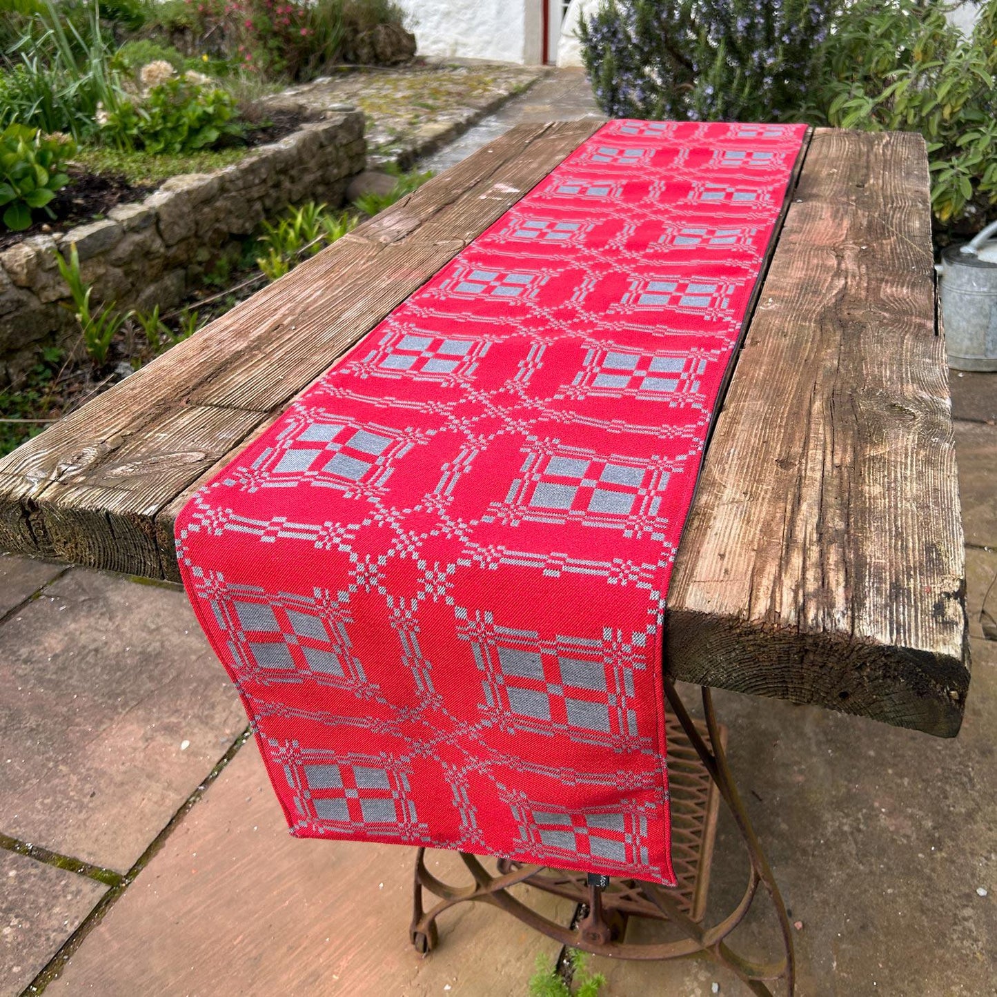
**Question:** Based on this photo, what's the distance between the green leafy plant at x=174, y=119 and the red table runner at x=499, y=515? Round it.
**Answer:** about 2.8 m

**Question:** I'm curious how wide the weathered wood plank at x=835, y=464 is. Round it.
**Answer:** about 0.2 m

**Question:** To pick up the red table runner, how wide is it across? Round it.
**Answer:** about 0.4 m

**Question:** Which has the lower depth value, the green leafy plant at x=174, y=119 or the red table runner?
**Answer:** the red table runner

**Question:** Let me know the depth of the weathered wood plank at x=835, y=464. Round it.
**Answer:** about 1.2 m

